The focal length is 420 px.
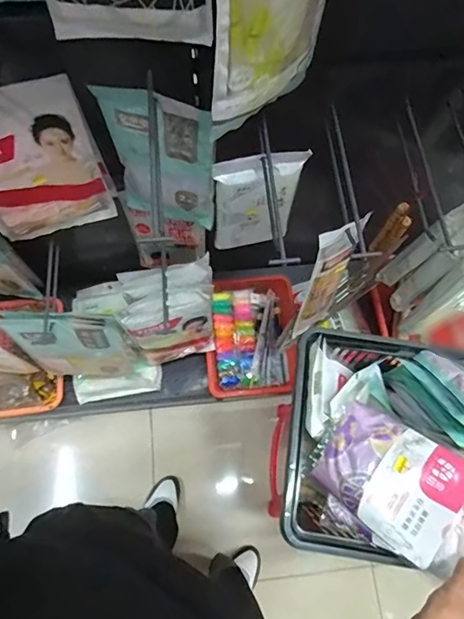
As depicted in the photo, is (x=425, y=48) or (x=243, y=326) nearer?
(x=425, y=48)

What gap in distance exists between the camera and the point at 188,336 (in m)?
0.94

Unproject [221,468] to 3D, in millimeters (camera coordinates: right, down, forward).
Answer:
(-33, 495, 1320)

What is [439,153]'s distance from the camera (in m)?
1.17

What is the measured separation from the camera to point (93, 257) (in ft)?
3.96

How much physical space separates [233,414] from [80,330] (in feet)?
2.21

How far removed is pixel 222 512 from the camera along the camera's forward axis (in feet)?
4.25

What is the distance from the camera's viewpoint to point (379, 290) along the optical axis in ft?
4.04

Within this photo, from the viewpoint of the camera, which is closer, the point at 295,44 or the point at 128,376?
the point at 295,44

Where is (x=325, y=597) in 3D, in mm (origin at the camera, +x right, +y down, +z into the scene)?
(250, 775, 1141)

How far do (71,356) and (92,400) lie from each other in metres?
0.29

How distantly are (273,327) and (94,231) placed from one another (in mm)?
561

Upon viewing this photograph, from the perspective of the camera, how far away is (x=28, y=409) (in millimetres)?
1073

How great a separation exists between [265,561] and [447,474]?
34.64 inches

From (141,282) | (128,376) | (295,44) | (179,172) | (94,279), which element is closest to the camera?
(295,44)

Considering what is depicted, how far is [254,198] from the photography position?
69.8 cm

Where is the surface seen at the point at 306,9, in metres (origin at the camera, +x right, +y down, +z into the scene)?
(0.079, -0.318, 0.451)

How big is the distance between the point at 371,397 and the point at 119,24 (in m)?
0.60

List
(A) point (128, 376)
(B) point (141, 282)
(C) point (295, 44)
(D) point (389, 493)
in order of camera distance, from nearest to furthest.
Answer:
1. (C) point (295, 44)
2. (D) point (389, 493)
3. (B) point (141, 282)
4. (A) point (128, 376)

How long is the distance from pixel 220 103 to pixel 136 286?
41.7 centimetres

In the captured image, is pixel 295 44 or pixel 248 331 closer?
pixel 295 44

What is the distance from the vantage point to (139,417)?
1485 millimetres

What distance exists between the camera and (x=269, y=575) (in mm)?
1208
